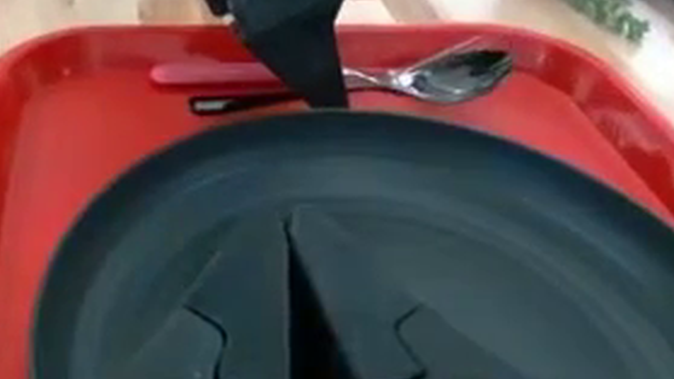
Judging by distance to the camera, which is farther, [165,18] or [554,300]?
[165,18]

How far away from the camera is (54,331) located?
260 millimetres

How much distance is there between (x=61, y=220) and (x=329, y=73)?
0.481ft

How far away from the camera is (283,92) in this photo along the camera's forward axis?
450 millimetres

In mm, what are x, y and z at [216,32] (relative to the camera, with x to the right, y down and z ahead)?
(-72, -93, 455)

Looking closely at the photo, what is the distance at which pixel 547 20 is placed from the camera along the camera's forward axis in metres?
0.585

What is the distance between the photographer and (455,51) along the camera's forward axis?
0.488m

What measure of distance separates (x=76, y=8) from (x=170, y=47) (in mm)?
110

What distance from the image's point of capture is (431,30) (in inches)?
19.34

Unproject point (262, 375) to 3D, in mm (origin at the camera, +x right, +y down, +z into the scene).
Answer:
(-6, 15, 64)

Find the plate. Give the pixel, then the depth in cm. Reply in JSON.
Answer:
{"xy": [426, 264], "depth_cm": 33.1}

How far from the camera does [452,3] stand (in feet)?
1.936

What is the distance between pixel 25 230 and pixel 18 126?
79 mm

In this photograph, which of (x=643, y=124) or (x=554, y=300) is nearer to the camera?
(x=554, y=300)

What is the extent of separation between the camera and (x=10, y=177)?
14.31 inches

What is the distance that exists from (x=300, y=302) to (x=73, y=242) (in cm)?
22.2

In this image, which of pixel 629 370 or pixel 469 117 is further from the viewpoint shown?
pixel 469 117

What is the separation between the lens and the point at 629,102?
1.406 feet
